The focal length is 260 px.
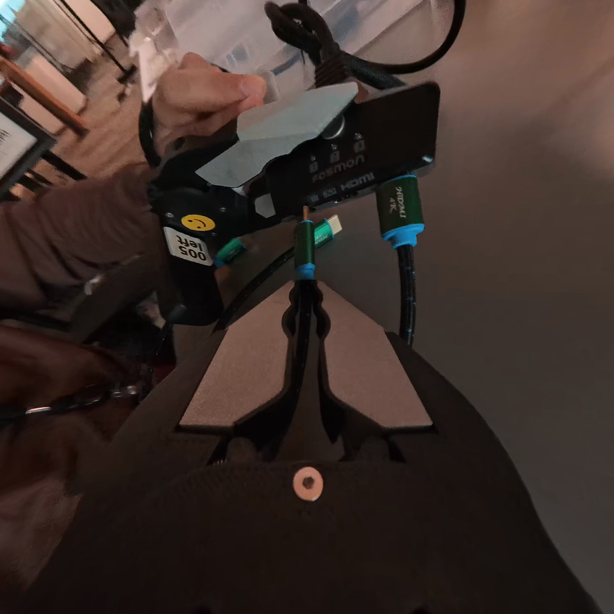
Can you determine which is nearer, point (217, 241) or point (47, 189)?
point (217, 241)

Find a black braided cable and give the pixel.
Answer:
[304,332]

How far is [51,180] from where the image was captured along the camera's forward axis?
7.886 ft

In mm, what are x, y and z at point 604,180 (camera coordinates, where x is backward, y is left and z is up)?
(-151, -174, 74)

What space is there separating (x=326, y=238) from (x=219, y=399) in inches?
6.54

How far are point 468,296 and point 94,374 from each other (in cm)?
40.6

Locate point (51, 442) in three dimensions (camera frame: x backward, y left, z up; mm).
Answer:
(-256, 255, -135)

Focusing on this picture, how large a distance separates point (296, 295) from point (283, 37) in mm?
176

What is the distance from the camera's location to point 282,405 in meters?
0.07

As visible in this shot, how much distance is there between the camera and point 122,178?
0.27m

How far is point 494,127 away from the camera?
193 mm

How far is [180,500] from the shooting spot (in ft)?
0.15

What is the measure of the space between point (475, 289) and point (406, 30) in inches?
12.55

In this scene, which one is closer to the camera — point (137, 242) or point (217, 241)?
point (217, 241)

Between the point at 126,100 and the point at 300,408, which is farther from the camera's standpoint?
the point at 126,100

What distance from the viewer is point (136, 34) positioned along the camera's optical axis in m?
0.94

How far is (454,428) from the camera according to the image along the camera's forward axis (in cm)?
6.4

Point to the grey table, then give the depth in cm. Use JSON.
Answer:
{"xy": [515, 265], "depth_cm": 15.4}

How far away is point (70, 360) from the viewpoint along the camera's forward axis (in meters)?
0.32
